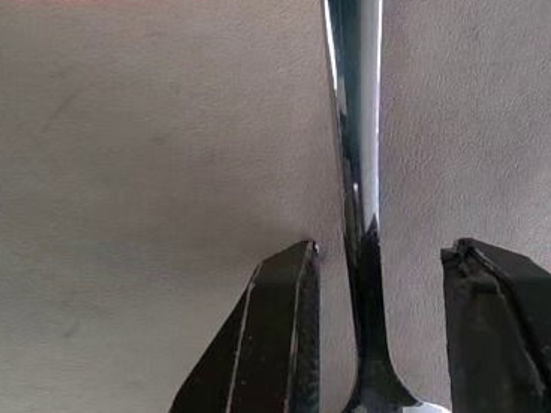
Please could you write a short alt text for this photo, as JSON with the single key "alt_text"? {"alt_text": "A shiny metal utensil handle between two dark gripper fingers, against a plain greyish surface."}
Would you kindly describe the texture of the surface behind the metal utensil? The surface has a fine, pebbled grain, rather like leather.
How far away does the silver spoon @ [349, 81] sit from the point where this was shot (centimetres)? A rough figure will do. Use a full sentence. The camera's distance to the silver spoon @ [349, 81] comes out to 8 centimetres.
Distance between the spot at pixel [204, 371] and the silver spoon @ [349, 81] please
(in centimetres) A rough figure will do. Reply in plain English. Straight-line distance, the spot at pixel [204, 371] to the silver spoon @ [349, 81]: 4 centimetres.
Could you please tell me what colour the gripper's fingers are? Black
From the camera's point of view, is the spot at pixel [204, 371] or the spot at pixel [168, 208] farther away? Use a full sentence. Of the spot at pixel [168, 208] and the spot at pixel [204, 371], the one farther from the camera is the spot at pixel [168, 208].
